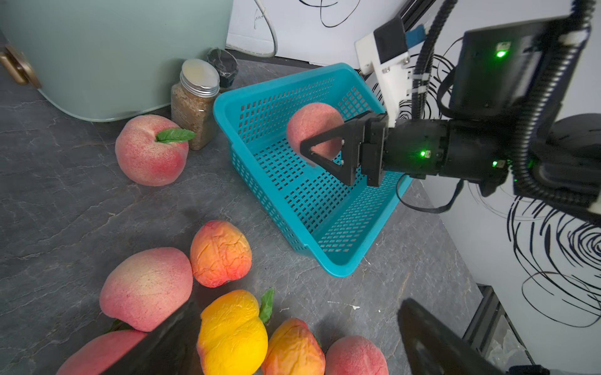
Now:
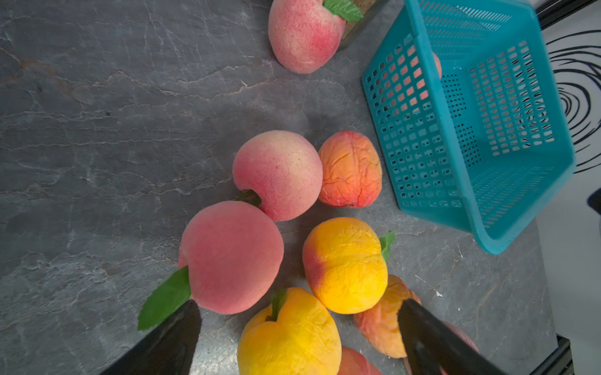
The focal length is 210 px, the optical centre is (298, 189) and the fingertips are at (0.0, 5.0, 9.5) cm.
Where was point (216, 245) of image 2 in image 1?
out of view
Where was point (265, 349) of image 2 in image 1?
out of view
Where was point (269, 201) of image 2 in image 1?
[132, 323]
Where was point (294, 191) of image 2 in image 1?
[151, 307]
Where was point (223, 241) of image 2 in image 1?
out of view
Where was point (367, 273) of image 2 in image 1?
[237, 344]
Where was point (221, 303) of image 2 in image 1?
out of view
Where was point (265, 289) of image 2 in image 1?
out of view
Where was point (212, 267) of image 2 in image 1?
out of view
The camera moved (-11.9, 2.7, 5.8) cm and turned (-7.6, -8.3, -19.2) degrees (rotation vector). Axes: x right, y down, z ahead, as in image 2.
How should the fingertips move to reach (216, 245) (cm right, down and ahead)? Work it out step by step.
In image 1: out of view, so can't triangulate
Depth by eye ≈ 12.4 cm
Right of the camera ≈ -4.9 cm
Down from the camera ≈ 3.1 cm
From the fingertips = (right, down, depth) - fingertips = (-4.9, 3.1, 12.4) - (0.0, 5.0, 9.5) = (-4.9, -1.9, 2.9) cm
Between the fingers? no
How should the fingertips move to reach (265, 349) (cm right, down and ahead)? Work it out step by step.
In image 1: out of view, so can't triangulate
Depth by eye ≈ 13.8 cm
Right of the camera ≈ -2.1 cm
Down from the camera ≈ 9.8 cm
From the fingertips = (right, down, depth) - fingertips = (-2.1, 9.8, 13.8) - (0.0, 5.0, 9.5) = (-2.1, 4.8, 4.3) cm
Between the fingers? no
